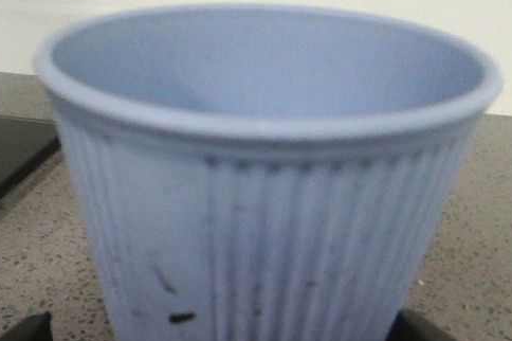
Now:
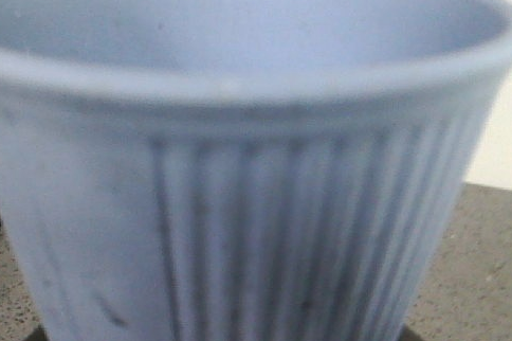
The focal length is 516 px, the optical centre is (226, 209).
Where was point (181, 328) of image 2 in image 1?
moved
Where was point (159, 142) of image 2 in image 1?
moved
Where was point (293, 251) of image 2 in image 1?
moved
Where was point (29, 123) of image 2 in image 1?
moved
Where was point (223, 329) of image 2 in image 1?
moved
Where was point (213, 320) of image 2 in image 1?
moved
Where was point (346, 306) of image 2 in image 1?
moved
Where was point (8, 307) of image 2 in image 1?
[71, 229]
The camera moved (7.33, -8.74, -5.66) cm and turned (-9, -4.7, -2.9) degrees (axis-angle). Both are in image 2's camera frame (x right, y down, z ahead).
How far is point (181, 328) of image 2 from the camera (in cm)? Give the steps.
In image 1: it moved, so can't triangulate
Estimated depth ≈ 6.1 cm
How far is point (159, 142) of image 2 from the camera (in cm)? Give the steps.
In image 1: it moved, so can't triangulate
Estimated depth ≈ 4.8 cm
